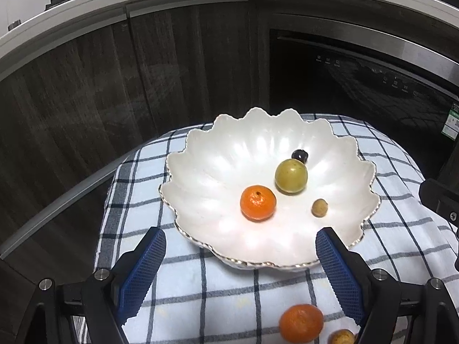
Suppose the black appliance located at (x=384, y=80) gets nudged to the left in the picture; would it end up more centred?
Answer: Yes.
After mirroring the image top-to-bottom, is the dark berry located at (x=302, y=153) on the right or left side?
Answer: Right.
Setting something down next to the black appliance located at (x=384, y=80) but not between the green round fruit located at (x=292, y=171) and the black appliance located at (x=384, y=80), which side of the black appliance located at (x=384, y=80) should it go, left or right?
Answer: Right.
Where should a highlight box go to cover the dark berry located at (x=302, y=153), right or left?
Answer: Right.
